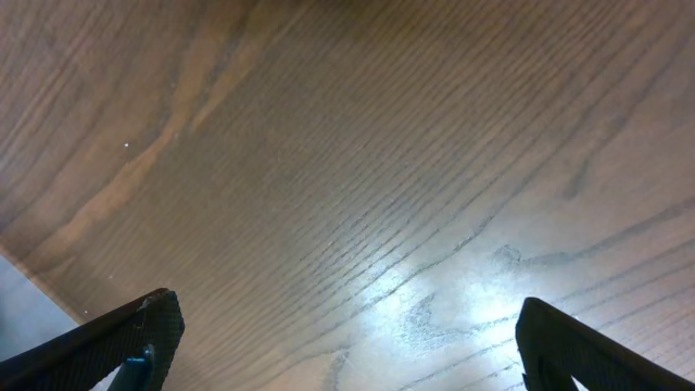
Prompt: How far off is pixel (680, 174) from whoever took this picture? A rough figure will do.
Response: 0.19 metres

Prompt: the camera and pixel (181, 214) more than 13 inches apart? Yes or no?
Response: no

